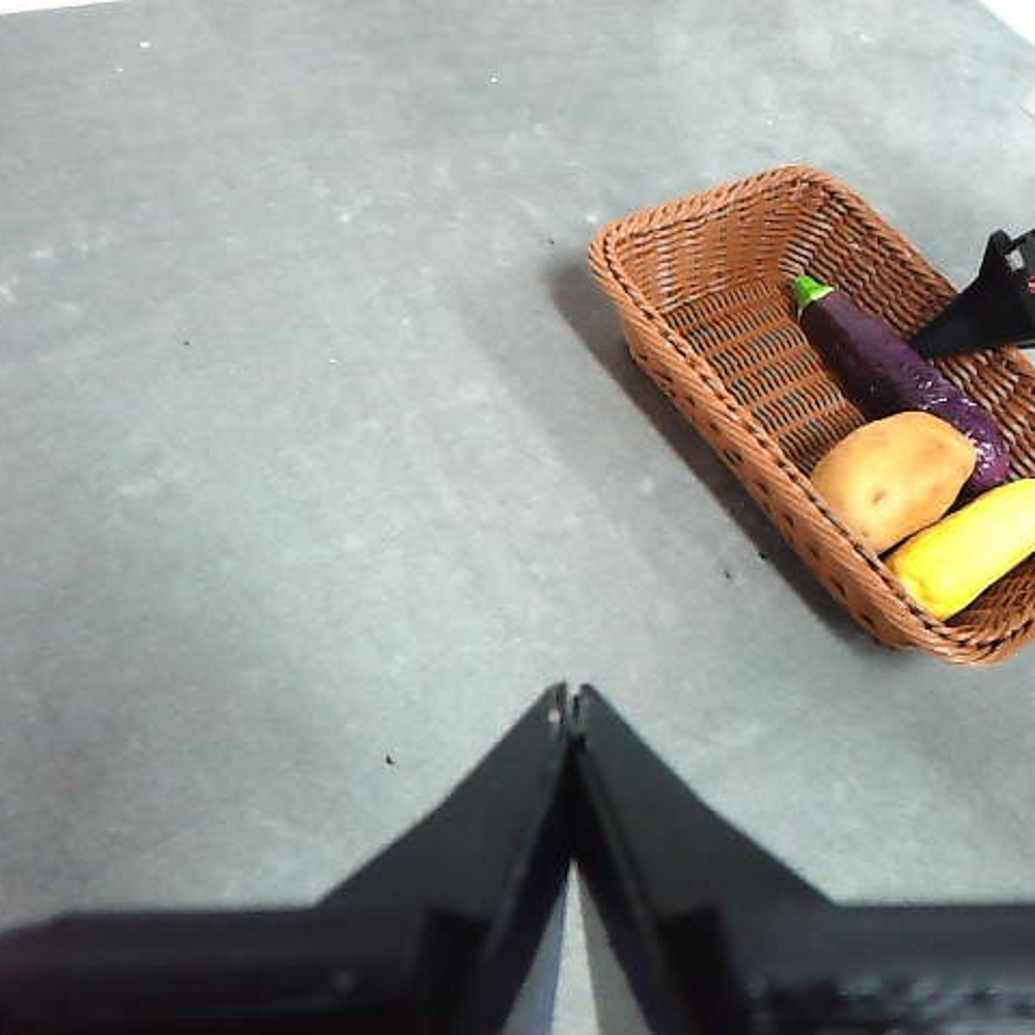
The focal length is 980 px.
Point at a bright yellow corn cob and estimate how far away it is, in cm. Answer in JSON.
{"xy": [975, 546], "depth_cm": 46.0}
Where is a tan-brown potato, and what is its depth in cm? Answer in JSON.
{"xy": [893, 477], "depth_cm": 47.1}
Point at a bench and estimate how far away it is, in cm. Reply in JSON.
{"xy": [233, 432], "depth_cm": 47.2}
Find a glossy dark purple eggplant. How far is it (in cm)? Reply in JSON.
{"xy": [900, 374], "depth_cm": 53.2}
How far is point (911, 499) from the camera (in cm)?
46.9
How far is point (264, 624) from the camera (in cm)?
42.0
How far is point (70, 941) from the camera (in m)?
0.055
